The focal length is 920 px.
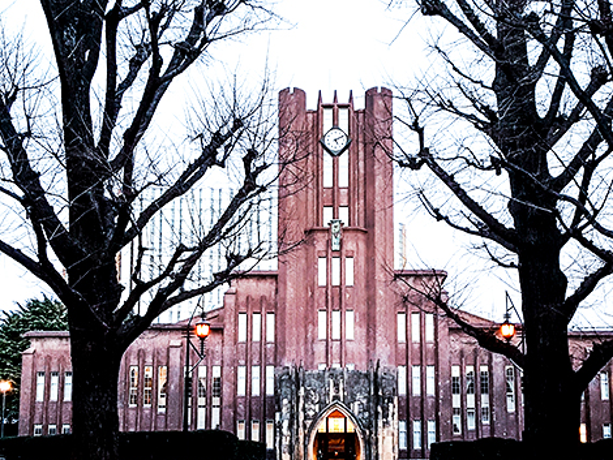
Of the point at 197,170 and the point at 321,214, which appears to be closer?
the point at 197,170

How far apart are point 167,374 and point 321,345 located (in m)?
9.03

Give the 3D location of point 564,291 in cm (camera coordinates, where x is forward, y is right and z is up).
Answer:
(1688, 474, -113)

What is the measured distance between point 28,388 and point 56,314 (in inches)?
603

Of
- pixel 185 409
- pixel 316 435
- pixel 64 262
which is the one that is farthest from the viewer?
pixel 316 435

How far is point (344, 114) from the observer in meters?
54.5

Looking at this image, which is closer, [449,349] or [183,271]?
[183,271]

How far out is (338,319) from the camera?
170ft

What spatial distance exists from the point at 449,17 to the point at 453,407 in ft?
126

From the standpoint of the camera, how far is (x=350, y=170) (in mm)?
53595

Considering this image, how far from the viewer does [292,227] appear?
51.7m

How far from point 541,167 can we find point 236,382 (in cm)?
3814

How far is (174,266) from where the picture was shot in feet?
51.3

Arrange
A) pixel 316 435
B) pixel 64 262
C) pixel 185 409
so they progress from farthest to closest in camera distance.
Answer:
pixel 316 435 → pixel 185 409 → pixel 64 262

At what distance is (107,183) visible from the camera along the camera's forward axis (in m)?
15.3

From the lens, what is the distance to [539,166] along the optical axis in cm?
1584

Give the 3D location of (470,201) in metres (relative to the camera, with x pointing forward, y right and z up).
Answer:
(16.73, 2.97, 0.52)

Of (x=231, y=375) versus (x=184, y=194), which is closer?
(x=184, y=194)

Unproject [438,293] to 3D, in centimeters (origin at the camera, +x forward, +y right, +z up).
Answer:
(1979, 285, -137)

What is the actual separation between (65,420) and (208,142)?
40559 millimetres

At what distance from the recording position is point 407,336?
52743mm

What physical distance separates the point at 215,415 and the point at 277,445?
4848 millimetres

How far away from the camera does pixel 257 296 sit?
53.5 m
